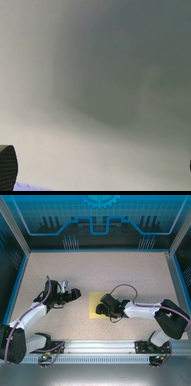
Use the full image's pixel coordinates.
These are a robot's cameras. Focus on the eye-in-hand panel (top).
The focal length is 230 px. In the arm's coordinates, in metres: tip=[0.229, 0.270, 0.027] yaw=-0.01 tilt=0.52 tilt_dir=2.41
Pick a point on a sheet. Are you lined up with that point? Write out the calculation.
Sheet: pixel (88, 17)
Going straight down, the gripper lands at: (120, 139)
Gap right in the image: about -0.015 m
Gap up in the image: about 0.058 m
Image right, in the arm's axes = (cos(yaw), sin(yaw)) = (cos(-0.01), sin(-0.01)) = (1.000, -0.010)
Image up, in the arm's axes = (-sin(yaw), cos(yaw)) = (0.010, 1.000)
Move = gap right * image right + gap up * image up = -0.015 * (1.000, -0.010) + 0.058 * (0.010, 1.000) = (-0.014, 0.058) m
Target = tip + move = (0.229, 0.270) + (-0.014, 0.058) = (0.215, 0.328) m
Distance to move = sqrt((-0.014)^2 + 0.058^2) = 0.060 m
Lined up (within 0.02 m)? 0.060 >= 0.02, so no
